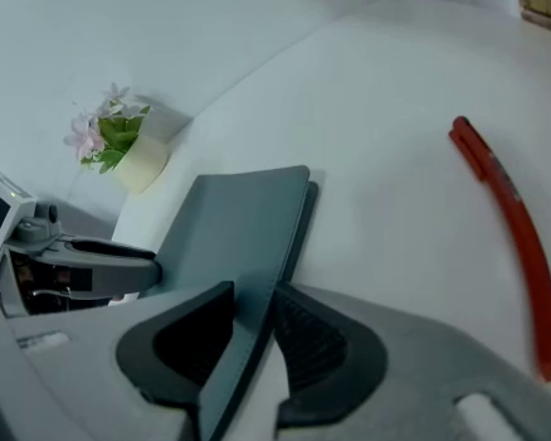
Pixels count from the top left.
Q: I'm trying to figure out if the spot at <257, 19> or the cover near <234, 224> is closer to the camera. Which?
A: the cover near <234, 224>
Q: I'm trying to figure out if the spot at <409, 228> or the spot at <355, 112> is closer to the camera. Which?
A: the spot at <409, 228>
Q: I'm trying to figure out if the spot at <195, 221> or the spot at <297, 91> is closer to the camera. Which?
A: the spot at <195, 221>
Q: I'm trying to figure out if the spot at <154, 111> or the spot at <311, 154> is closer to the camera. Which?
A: the spot at <311, 154>
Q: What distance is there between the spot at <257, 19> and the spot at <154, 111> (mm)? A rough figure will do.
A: approx. 317 millimetres
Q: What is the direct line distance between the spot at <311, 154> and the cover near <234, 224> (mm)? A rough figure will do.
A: approx. 86 millimetres
